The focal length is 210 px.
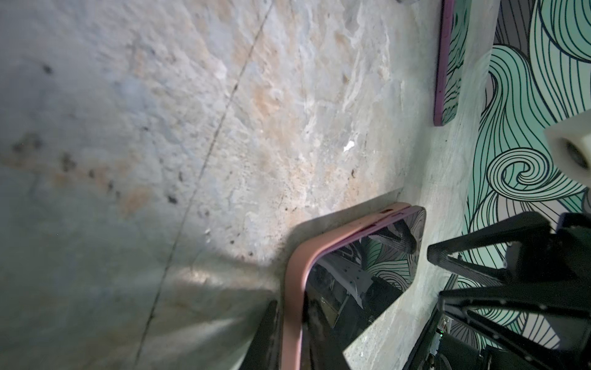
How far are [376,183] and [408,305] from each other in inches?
7.77

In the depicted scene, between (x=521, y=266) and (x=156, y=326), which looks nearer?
(x=156, y=326)

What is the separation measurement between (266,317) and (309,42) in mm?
107

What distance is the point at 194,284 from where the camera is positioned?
0.07m

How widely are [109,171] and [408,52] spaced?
0.20m

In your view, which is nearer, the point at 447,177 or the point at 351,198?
the point at 351,198

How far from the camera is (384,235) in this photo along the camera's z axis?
0.14m

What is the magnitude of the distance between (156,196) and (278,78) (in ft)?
0.19

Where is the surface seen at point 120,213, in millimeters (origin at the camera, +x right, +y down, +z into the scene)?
(-45, 7, 52)

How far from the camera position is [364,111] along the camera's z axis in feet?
0.42

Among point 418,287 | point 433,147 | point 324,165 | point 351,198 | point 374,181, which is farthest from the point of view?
point 418,287

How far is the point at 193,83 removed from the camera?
6.1 centimetres

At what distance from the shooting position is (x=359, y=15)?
4.43 inches

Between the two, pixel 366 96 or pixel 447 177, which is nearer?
pixel 366 96

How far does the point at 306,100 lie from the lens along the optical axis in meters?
0.09

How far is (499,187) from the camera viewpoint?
0.52 metres

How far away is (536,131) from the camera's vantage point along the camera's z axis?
18.69 inches

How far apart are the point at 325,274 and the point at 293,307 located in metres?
0.02

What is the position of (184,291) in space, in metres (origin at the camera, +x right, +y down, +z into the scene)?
(-0.036, 0.032, 0.066)

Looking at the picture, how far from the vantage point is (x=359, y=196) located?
0.14 metres

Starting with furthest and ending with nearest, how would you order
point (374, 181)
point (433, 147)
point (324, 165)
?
1. point (433, 147)
2. point (374, 181)
3. point (324, 165)

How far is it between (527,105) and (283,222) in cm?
67.4

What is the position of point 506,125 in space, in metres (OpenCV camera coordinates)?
(0.496, -0.131, 0.503)
